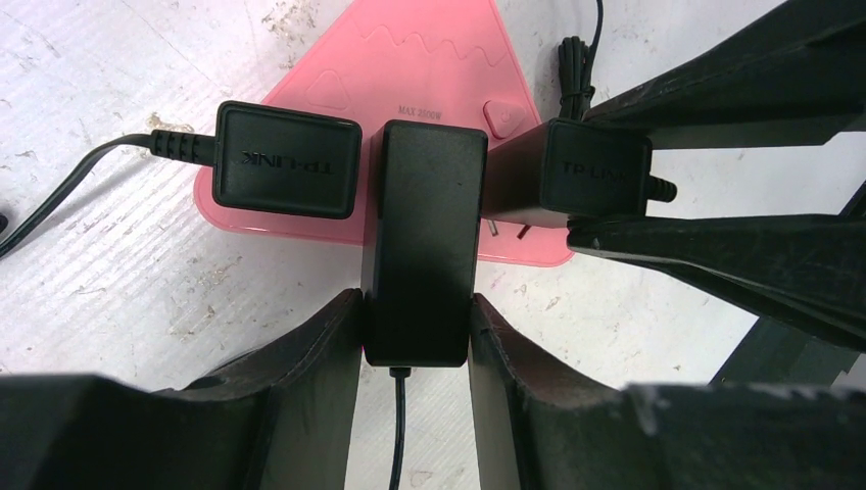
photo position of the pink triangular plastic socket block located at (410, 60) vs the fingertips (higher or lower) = Higher.
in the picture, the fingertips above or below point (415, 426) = Above.
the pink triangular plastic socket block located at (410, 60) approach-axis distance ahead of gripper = 68 mm.
